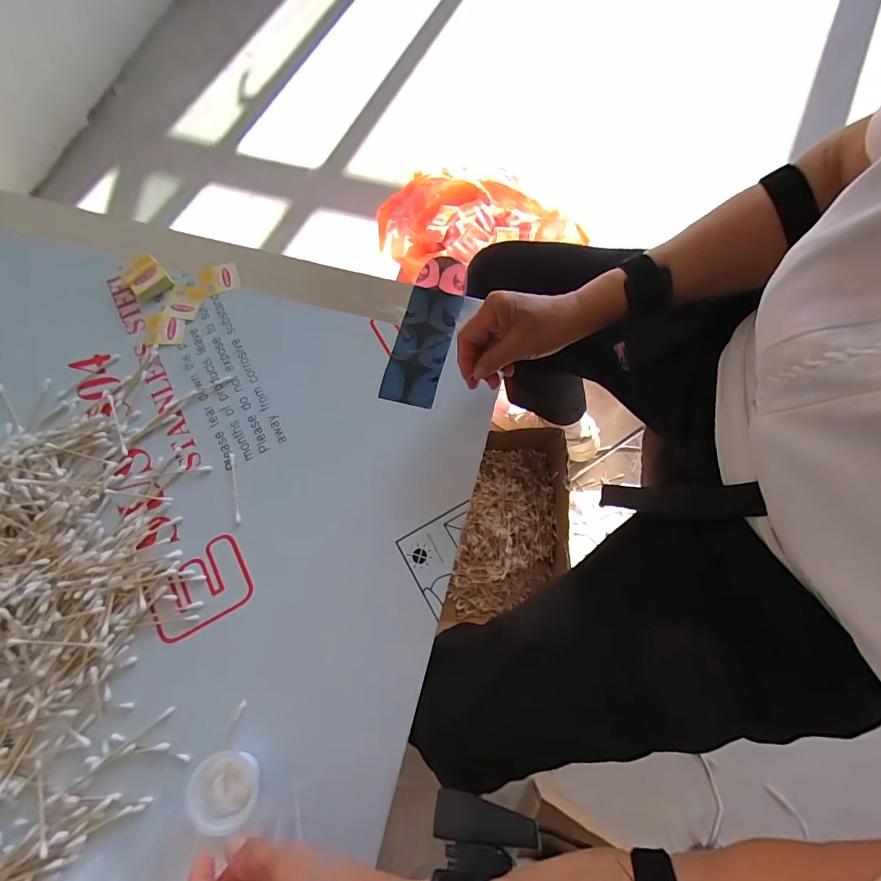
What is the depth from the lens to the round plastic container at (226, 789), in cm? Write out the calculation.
Opposite edges: (222, 751), (222, 837)
True size across the view ≈ 7.0 cm
Apparent size = 837 - 751 = 86 px
Focal length ≈ 430 px
Distance = focal length × true size / apparent size = 430 × 7.0 / 86 = 35.0 cm
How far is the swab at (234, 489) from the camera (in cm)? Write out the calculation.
Opposite edges: (231, 451), (238, 526)
True size across the view ≈ 7.5 cm
Apparent size = √((238 - 231)² + (526 - 451)²) = 75 px
Distance = focal length × true size / apparent size = 430 × 7.5 / 75 = 43.0 cm
